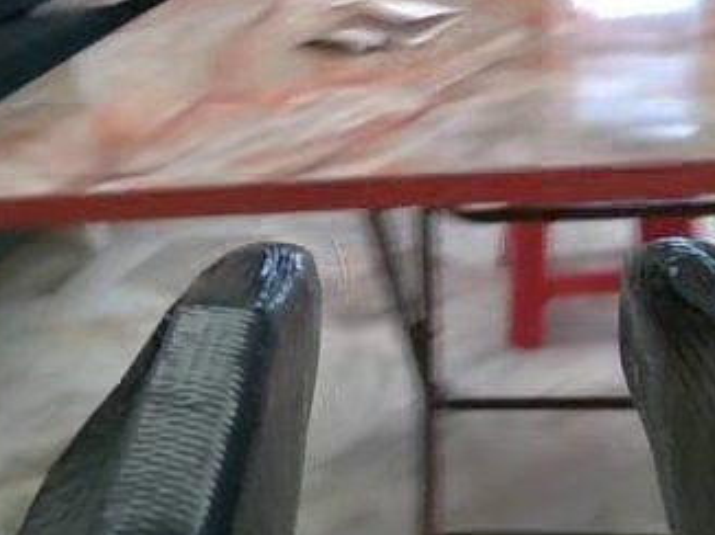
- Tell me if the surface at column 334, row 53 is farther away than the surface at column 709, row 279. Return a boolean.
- True
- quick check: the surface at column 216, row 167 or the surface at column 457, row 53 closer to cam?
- The surface at column 216, row 167.
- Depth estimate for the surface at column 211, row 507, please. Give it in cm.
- 5.9 cm.
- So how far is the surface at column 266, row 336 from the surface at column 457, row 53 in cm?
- 54.6 cm.
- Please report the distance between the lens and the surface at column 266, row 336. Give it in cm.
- 7.3 cm.
